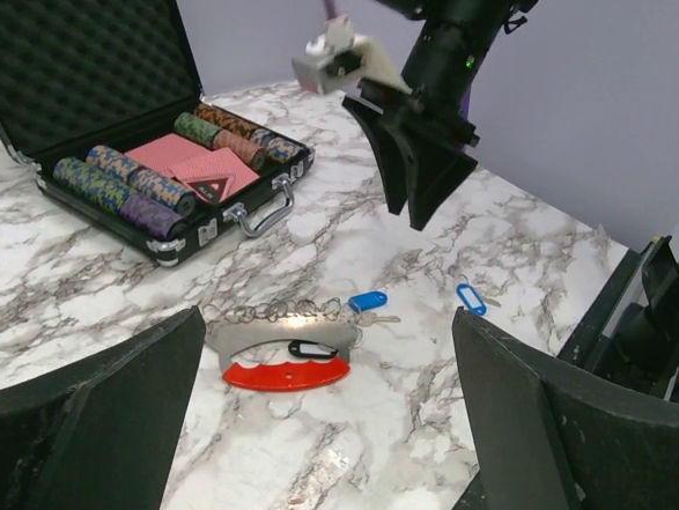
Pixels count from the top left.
camera range to the spot at (460, 196)	72.6 cm
camera-to-spot at (517, 475) distance	9.4 cm
estimated depth of the spot at (13, 280)	44.7 cm
far object the spot at (532, 103) vs the spot at (134, 172)	the spot at (532, 103)
